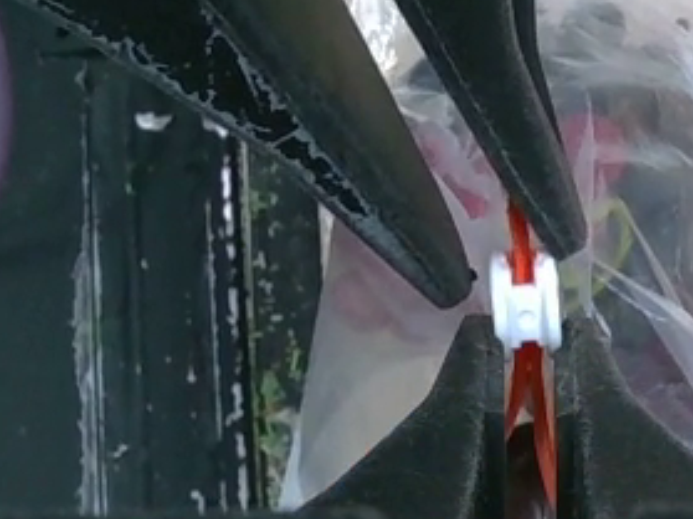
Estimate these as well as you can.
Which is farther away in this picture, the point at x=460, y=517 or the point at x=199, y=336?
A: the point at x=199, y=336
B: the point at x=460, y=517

A

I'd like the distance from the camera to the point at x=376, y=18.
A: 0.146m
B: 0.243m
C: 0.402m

C

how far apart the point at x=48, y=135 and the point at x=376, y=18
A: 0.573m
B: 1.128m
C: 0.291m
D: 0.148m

D

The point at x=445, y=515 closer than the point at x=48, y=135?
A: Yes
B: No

A

